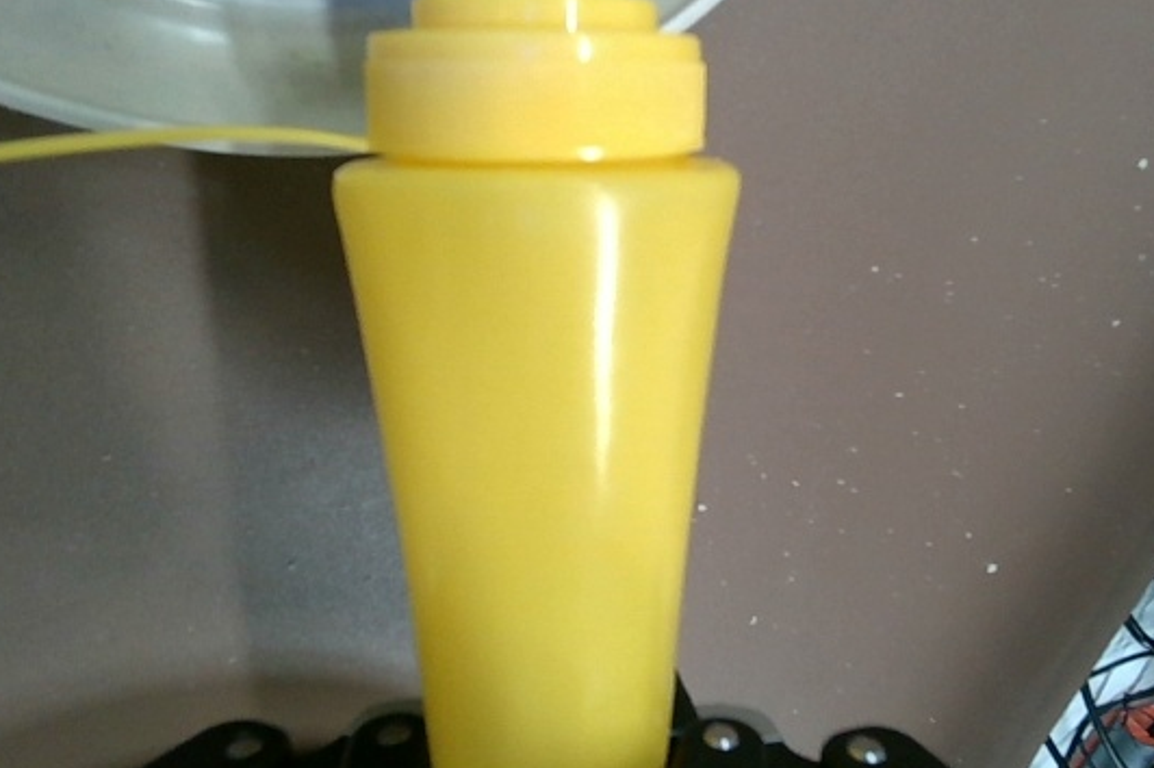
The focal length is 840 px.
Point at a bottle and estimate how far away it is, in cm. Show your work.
Pixel: (532, 495)
Endpoints: (367, 362), (710, 362)
Size in the image = 710 - 367 = 343 px
Actual size: about 3.4 cm
Depth = focal length * actual size / size in the image = 840 * 3.4 / 343 = 8.3 cm
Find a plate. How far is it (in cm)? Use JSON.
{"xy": [155, 18], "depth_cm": 12.4}
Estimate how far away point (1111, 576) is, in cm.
43.9
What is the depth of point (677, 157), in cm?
7.8
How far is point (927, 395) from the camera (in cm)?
28.3
